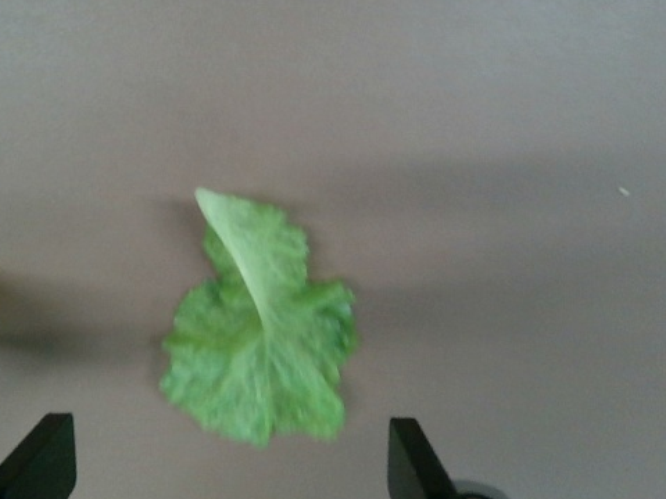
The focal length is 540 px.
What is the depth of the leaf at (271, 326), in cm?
32.5
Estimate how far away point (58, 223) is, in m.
0.299
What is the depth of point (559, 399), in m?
0.356
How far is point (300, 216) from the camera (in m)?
0.309
